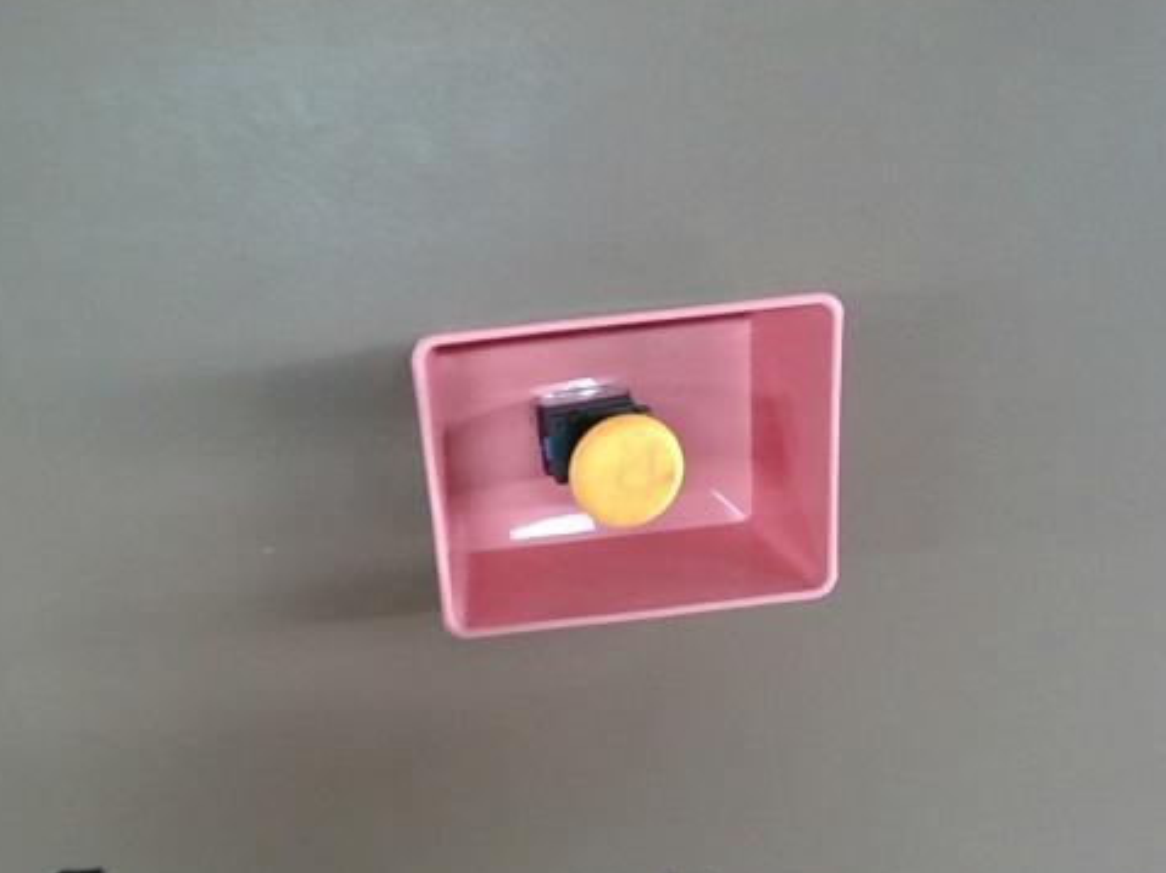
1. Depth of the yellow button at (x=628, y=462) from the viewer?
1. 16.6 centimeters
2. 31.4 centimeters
2
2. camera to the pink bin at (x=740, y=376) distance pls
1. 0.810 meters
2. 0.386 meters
2
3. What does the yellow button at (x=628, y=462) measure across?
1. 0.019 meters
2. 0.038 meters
2
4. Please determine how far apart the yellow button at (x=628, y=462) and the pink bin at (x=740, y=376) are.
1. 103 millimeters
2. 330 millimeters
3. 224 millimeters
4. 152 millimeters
1
